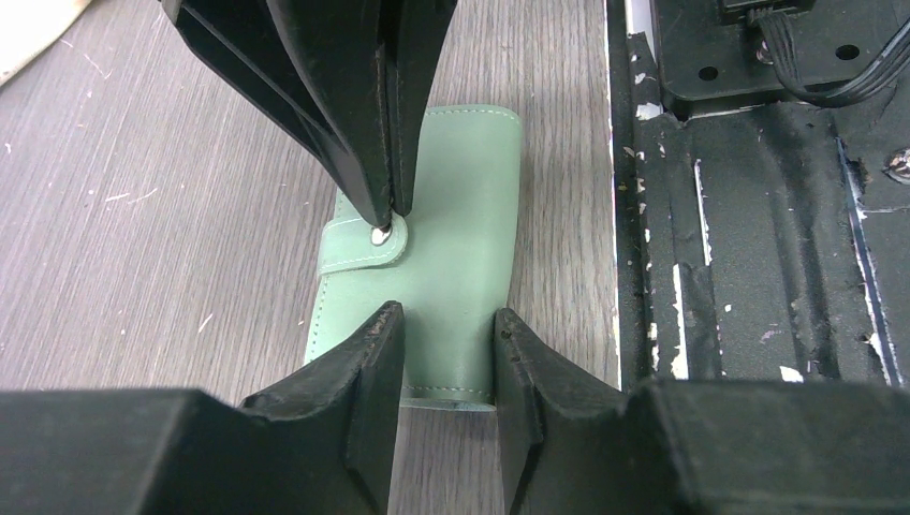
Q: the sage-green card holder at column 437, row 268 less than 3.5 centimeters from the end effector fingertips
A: Yep.
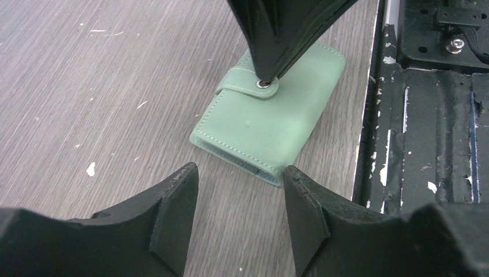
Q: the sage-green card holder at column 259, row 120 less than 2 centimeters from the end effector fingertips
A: Nope.
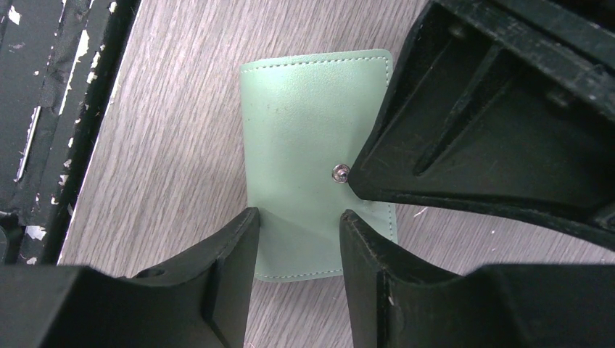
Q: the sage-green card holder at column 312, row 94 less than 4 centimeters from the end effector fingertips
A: Nope.
